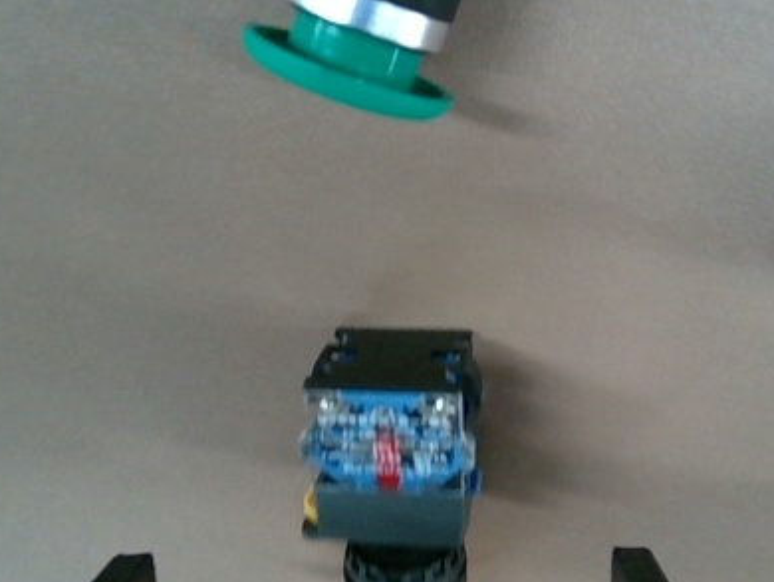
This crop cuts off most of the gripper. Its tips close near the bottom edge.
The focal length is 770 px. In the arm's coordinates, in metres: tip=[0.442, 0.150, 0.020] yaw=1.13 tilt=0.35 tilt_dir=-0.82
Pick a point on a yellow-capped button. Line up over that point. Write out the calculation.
Yellow-capped button: pixel (389, 457)
Spot straight below the gripper: (392, 552)
Gap right in the image ≈ 0.001 m
Gap up in the image ≈ 0.025 m
Image right, in the arm's axes = (cos(yaw), sin(yaw)) = (cos(1.13), sin(1.13)) = (0.427, 0.904)
Image up, in the arm's axes = (-sin(yaw), cos(yaw)) = (-0.904, 0.427)
Move = gap right × image right + gap up × image up = 0.001 × (0.427, 0.904) + 0.025 × (-0.904, 0.427) = (-0.022, 0.012) m
Target = tip + move = (0.442, 0.150) + (-0.022, 0.012) = (0.420, 0.162) m
Distance to move = √((-0.022)² + 0.012²) = 0.025 m
Already lined up (within 0.02 m)? 0.025 ≥ 0.02, so no
